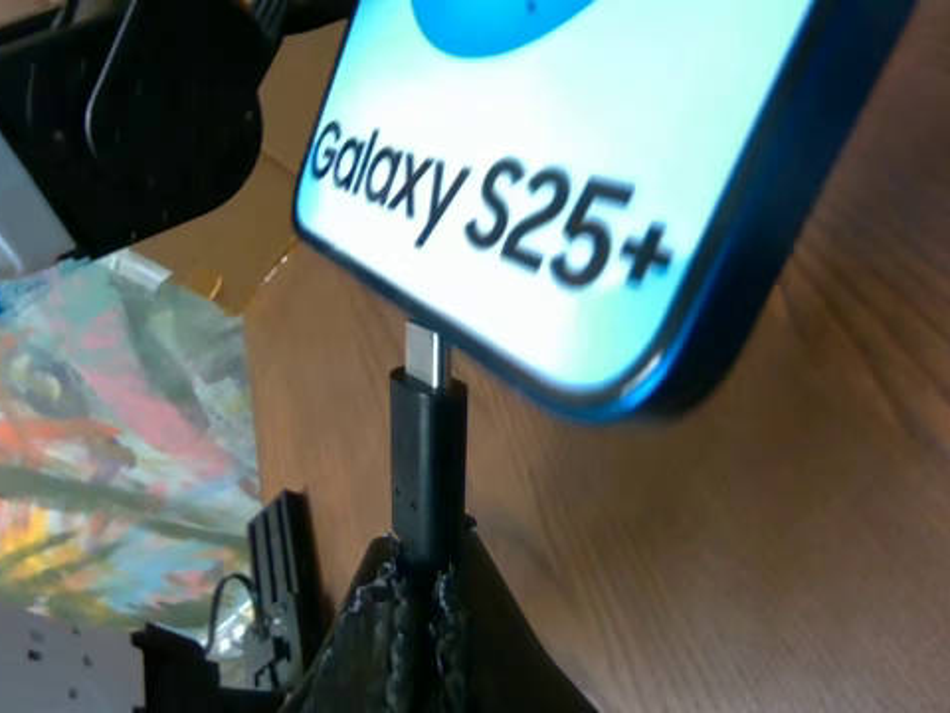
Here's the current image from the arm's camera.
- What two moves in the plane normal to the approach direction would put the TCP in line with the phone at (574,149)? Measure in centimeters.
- Right 1.4 cm, then up 6.4 cm.
